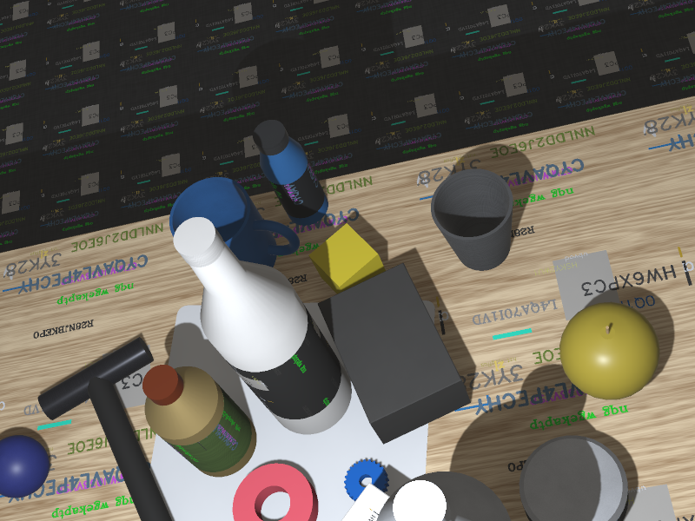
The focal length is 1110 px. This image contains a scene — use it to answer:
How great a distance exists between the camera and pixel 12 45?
2.592 meters

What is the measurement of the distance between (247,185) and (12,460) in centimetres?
130.9

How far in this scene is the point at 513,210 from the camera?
104.3 cm

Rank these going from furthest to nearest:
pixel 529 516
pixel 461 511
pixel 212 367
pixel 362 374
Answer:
1. pixel 212 367
2. pixel 362 374
3. pixel 529 516
4. pixel 461 511

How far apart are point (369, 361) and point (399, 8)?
5.112ft

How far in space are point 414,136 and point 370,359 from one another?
4.289ft

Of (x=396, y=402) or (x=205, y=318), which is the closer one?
(x=205, y=318)

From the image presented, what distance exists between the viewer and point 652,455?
907 millimetres

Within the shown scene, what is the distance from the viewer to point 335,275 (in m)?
1.001

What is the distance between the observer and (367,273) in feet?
3.323

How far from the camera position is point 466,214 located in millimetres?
1025

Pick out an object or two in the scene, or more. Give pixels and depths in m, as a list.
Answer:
- can (573, 482): 0.876 m
- bottle (198, 419): 0.893 m

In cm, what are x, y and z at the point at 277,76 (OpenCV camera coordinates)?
(-14.9, -39.2, 235.9)

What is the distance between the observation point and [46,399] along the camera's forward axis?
1.037 m

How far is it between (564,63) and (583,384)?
55.55 inches

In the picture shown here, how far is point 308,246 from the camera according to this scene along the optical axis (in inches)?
42.45

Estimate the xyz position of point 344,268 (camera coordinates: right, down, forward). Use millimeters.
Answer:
(-3, 7, 1003)

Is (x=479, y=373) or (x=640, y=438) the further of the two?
(x=479, y=373)
